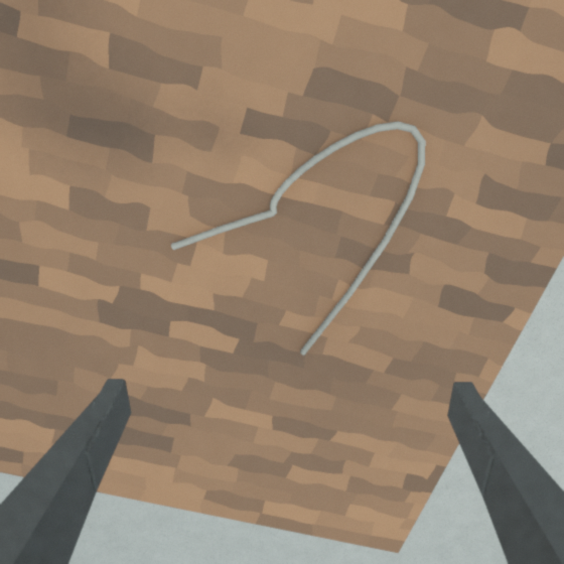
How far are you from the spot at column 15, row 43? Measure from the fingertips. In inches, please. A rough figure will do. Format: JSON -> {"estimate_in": 15}
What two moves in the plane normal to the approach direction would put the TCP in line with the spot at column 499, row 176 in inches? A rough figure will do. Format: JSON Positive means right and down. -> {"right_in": 7, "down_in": 0}
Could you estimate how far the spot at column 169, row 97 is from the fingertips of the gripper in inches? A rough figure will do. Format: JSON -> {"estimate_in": 12}
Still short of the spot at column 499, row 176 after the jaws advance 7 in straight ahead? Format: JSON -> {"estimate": true}
